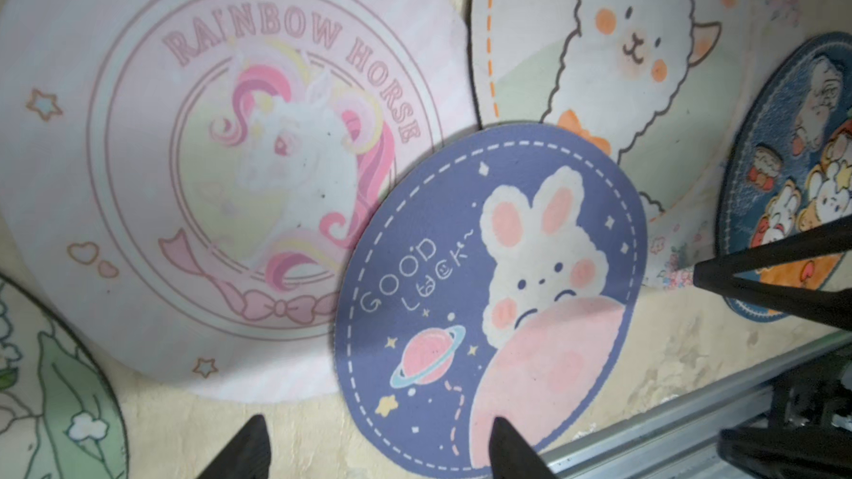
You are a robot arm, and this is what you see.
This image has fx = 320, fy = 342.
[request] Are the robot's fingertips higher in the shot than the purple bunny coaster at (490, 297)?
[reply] No.
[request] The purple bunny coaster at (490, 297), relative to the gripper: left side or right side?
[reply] Hmm, right.
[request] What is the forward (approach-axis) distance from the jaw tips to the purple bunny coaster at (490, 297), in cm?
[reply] Still 7.5 cm.
